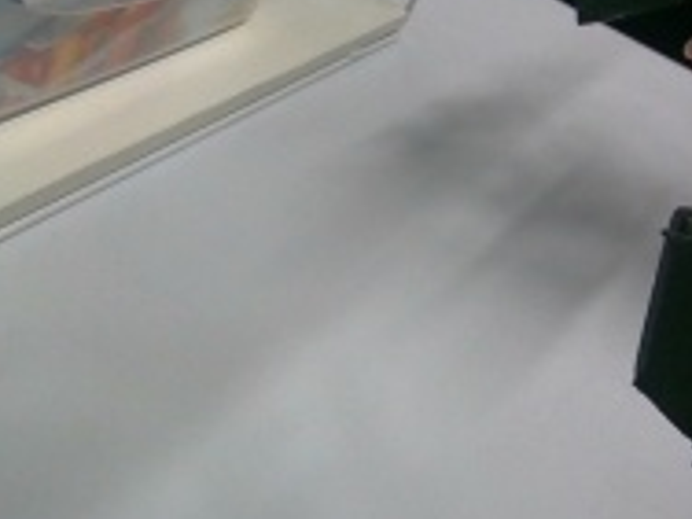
Give me the range from the camera to the spot at pixel 219,472. ~210 mm
How far apart, point to point, are the spot at pixel 553,333 and the spot at pixel 539,16? ~308 mm
For this image, is the camera closer to the spot at pixel 539,16 or not, when compared with the spot at pixel 366,189? Reply YES or NO. NO
the spot at pixel 16,90 or the spot at pixel 311,75 nearer to camera The spot at pixel 16,90
Give me the range from the camera to the spot at pixel 461,163. ~373 mm
Looking at this photo, what's the depth of the spot at pixel 553,333? ~309 mm
If I drew a straight line from the spot at pixel 311,75 to the spot at pixel 461,163, how long would it be? ~79 mm
